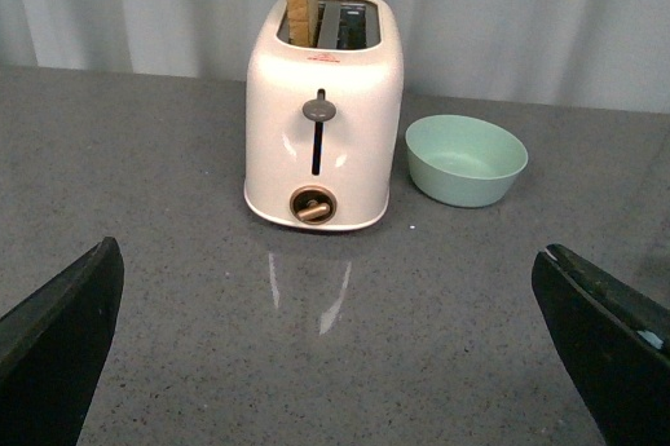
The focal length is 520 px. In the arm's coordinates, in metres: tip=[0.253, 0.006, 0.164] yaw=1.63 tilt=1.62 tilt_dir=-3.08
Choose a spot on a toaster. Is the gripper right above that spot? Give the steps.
Toaster: at (322, 104)
Where the gripper would land: below the image
Gap right in the image ≈ 0.027 m
Gap up in the image ≈ 0.263 m
Image right, in the arm's axes = (cos(yaw), sin(yaw)) = (cos(1.63), sin(1.63)) = (-0.059, 0.998)
Image up, in the arm's axes = (-sin(yaw), cos(yaw)) = (-0.998, -0.059)
Move = gap right * image right + gap up * image up = 0.027 * (-0.059, 0.998) + 0.263 * (-0.998, -0.059) = (-0.264, 0.011) m
Goal = tip + move = (0.253, 0.006) + (-0.264, 0.011) = (-0.011, 0.017) m
Length of the move = sqrt((-0.264)^2 + 0.011^2) = 0.264 m
Lined up (within 0.02 m)? 0.264 >= 0.02, so no
